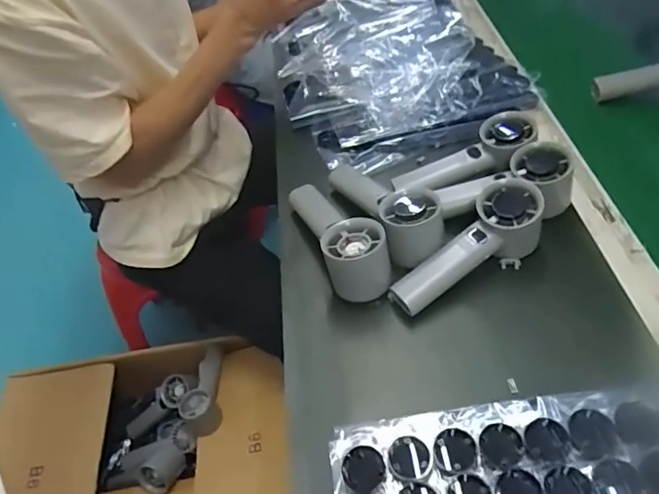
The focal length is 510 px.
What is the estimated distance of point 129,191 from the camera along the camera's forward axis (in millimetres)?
772

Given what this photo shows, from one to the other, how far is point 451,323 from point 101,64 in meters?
0.481

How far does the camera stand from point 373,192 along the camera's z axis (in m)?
0.548

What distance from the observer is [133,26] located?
2.091 ft

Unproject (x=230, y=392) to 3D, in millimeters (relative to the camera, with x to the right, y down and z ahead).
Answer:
(-174, 256, 918)

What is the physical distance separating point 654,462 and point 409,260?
0.779 ft

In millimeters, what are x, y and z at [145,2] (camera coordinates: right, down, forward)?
(-235, -313, 660)

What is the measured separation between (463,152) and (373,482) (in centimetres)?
33.6

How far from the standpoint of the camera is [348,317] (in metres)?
0.487

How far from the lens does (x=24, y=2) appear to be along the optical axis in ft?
1.668

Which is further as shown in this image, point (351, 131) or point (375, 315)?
point (351, 131)

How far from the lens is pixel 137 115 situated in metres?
0.663

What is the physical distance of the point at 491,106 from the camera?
619mm

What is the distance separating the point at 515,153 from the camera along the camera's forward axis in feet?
1.650

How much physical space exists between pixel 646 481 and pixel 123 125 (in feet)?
2.084

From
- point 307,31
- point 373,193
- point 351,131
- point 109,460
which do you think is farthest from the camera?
point 109,460

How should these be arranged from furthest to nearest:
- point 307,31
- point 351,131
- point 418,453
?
point 307,31, point 351,131, point 418,453

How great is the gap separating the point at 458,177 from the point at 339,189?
5.15 inches

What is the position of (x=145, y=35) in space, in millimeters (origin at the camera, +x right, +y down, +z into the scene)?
(-233, -270, 660)

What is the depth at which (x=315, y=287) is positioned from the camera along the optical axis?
0.493 meters

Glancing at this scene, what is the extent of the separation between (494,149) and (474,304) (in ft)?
0.536

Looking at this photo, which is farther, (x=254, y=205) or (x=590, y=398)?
(x=254, y=205)

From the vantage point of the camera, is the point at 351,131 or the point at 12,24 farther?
the point at 351,131
